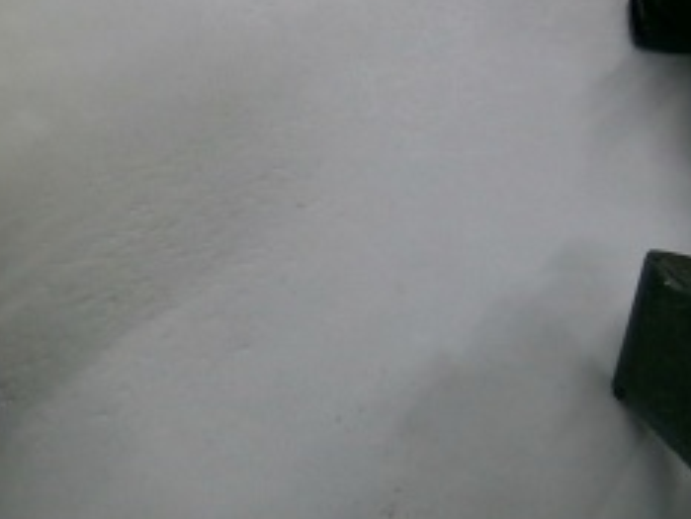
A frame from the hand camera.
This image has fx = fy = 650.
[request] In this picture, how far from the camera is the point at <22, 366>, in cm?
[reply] About 9.5 centimetres.
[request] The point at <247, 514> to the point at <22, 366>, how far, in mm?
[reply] Looks like 42 millimetres.
